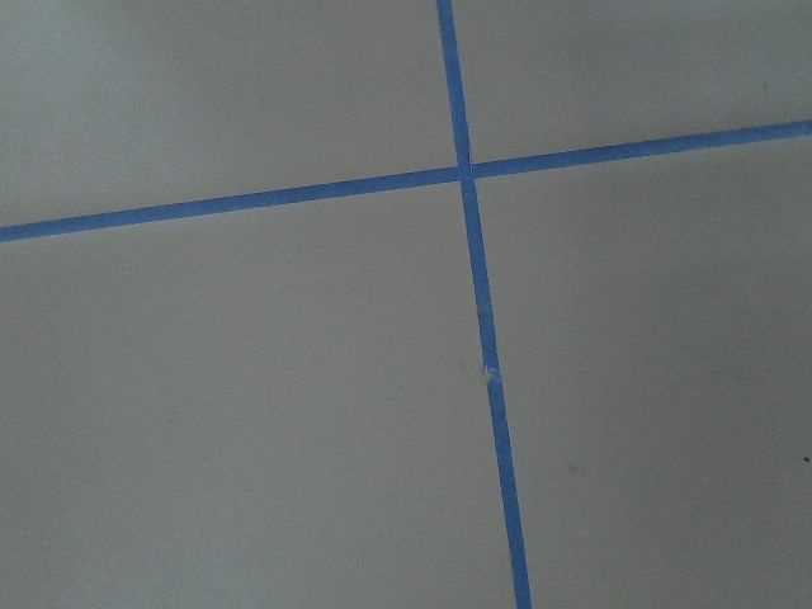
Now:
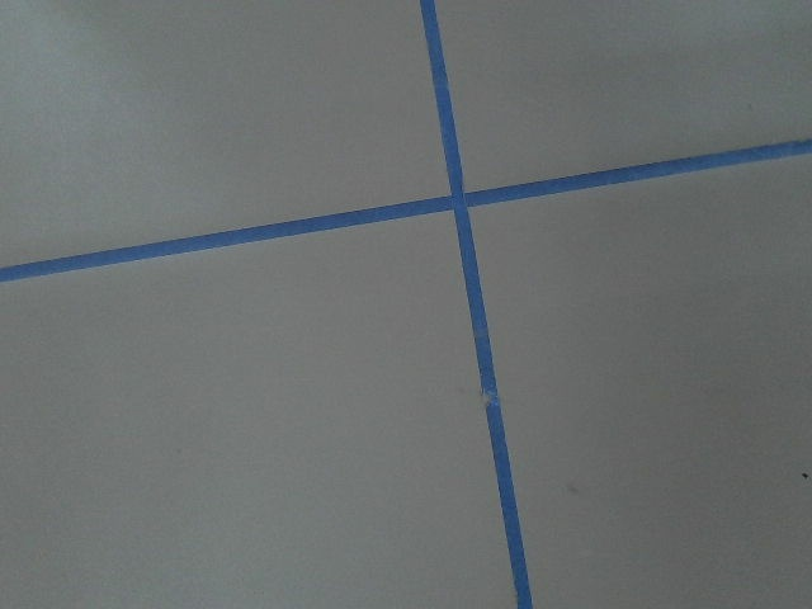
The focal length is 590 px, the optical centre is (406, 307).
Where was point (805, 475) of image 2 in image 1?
[806, 459]
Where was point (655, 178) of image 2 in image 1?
[666, 154]
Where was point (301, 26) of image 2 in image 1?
out of view
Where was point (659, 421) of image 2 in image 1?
[662, 402]
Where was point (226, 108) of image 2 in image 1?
[227, 69]
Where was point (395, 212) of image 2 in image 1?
[399, 182]
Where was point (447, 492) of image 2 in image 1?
[445, 470]
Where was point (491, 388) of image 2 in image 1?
[493, 365]
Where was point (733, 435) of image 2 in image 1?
[737, 418]
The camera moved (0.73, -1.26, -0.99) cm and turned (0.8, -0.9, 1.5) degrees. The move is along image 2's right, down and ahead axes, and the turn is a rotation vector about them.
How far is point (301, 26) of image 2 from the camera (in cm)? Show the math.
Match in image 1: out of view, so can't triangulate
Depth ≈ 41.1 cm
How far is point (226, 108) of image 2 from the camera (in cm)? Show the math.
Match in image 1: (227, 69)
Lens distortion: small
Without the rotation = (227, 69) rotated by (-0.8, 0.9, -1.5) degrees = (232, 84)
Parallax in y = 84 − 108 = -24 px
Pixels from centre = 84 − 307 = -223 px
Depth = (focal length × move down − pixels from centre × move ahead) ÷ parallax = (590 × (-1.26) − (-223) × (-0.99)) ÷ (-24) = (-743.4 − 220.77) ÷ (-24) = -964.17 ÷ (-24) = 40.2 cm
